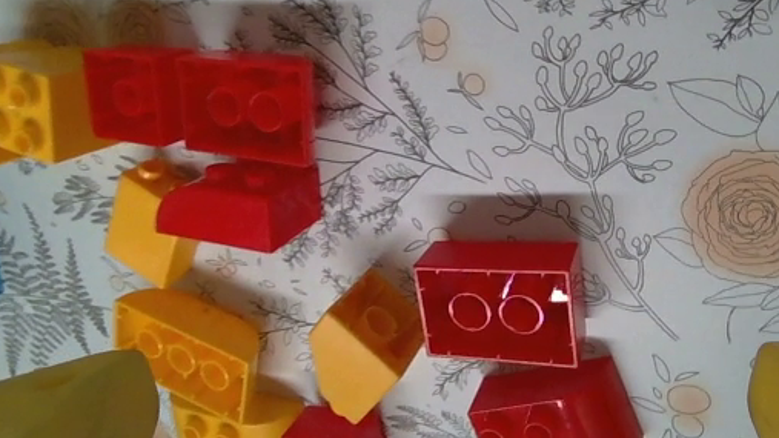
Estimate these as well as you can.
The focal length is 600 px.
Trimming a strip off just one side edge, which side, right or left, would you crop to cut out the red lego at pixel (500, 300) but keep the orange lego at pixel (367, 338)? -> right
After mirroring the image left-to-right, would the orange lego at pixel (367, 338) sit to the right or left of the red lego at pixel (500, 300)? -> right
